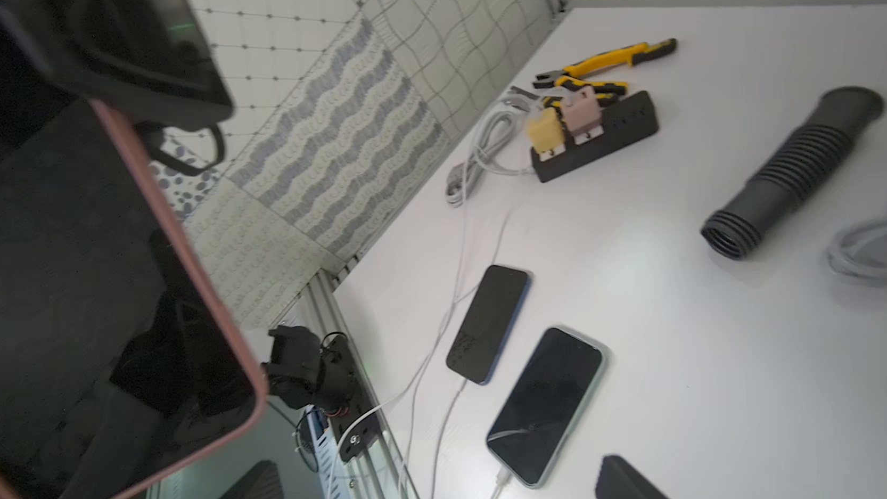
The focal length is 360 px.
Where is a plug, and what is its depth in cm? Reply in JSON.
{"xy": [545, 132], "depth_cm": 48.5}
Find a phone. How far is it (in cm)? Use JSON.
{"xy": [542, 407], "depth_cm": 37.8}
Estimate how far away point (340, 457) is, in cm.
50.7
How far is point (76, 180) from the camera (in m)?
0.100
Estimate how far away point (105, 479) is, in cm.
11.2
